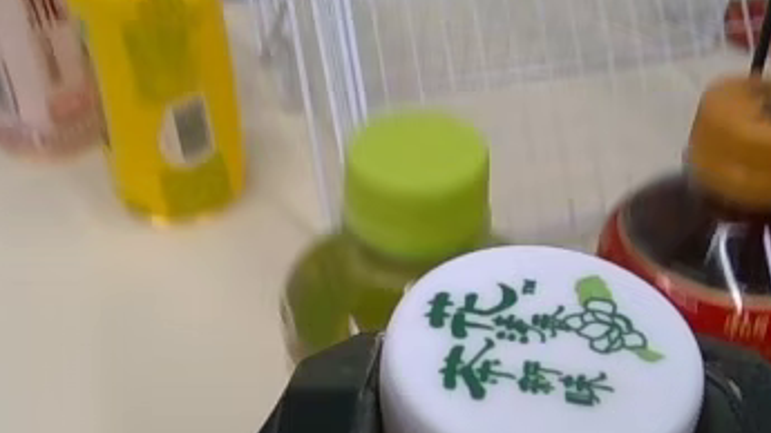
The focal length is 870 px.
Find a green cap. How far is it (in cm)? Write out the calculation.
Location: (416, 170)
Edges: (345, 185), (488, 185)
Span in the image = 488 - 345 = 143 px
True span: about 2.9 cm
Depth = focal length * true span / span in the image = 870 * 2.9 / 143 = 17.6 cm
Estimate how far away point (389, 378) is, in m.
0.083
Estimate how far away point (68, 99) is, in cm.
42.8
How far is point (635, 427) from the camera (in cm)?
7.6
